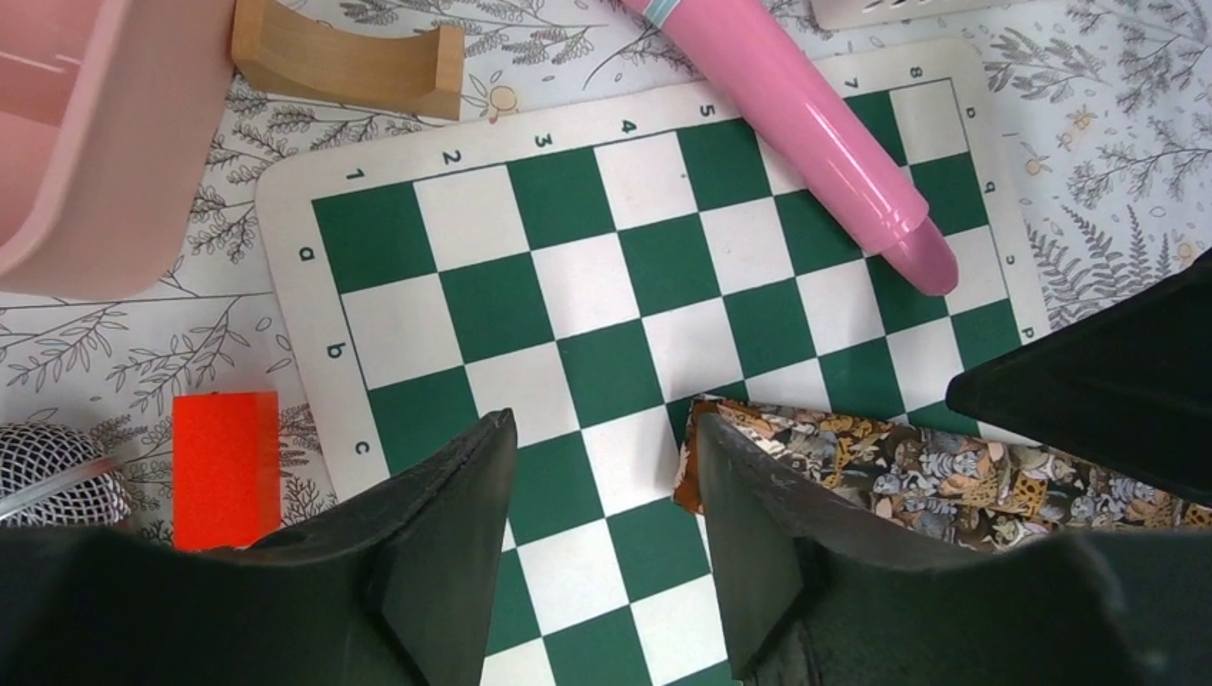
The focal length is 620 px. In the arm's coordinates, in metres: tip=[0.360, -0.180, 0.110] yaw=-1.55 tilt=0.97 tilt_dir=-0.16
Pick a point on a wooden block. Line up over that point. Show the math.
Wooden block: at (305, 60)
Where the gripper would land: (542, 414)
Error right in the image ≈ -0.088 m
Error up in the image ≈ 0.126 m
Image right, in the arm's axes = (cos(yaw), sin(yaw)) = (cos(-1.55), sin(-1.55)) = (0.021, -1.000)
Image up, in the arm's axes = (-sin(yaw), cos(yaw)) = (1.000, 0.021)
Move = error right × image right + error up × image up = -0.088 × (0.021, -1.000) + 0.126 × (1.000, 0.021) = (0.124, 0.091) m
New position = tip + move = (0.360, -0.180) + (0.124, 0.091) = (0.484, -0.089) m
Length of the move = √(0.124² + 0.091²) = 0.154 m
Lined up before moving (within 0.02 m)? 0.154 ≥ 0.02, so no
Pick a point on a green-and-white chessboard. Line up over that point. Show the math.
Green-and-white chessboard: at (578, 263)
Where the gripper would land: (542, 414)
Error right in the image ≈ 0.013 m
Error up in the image ≈ 0.061 m
Image right, in the arm's axes = (cos(yaw), sin(yaw)) = (cos(-1.55), sin(-1.55)) = (0.021, -1.000)
Image up, in the arm's axes = (-sin(yaw), cos(yaw)) = (1.000, 0.021)
Move = error right × image right + error up × image up = 0.013 × (0.021, -1.000) + 0.061 × (1.000, 0.021) = (0.061, -0.012) m
New position = tip + move = (0.360, -0.180) + (0.061, -0.012) = (0.421, -0.192) m
Length of the move = √(0.061² + (-0.012)²) = 0.062 m
Lined up before moving (within 0.02 m)? 0.062 ≥ 0.02, so no
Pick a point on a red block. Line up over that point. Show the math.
Red block: at (225, 422)
Where the gripper would land: (542, 414)
Error right in the image ≈ -0.106 m
Error up in the image ≈ -0.002 m
Image right, in the arm's axes = (cos(yaw), sin(yaw)) = (cos(-1.55), sin(-1.55)) = (0.021, -1.000)
Image up, in the arm's axes = (-sin(yaw), cos(yaw)) = (1.000, 0.021)
Move = error right × image right + error up × image up = -0.106 × (0.021, -1.000) + (-0.002) × (1.000, 0.021) = (-0.004, 0.106) m
New position = tip + move = (0.360, -0.180) + (-0.004, 0.106) = (0.356, -0.074) m
Length of the move = √((-0.004)² + 0.106²) = 0.106 m
Lined up before moving (within 0.02 m)? 0.106 ≥ 0.02, so no
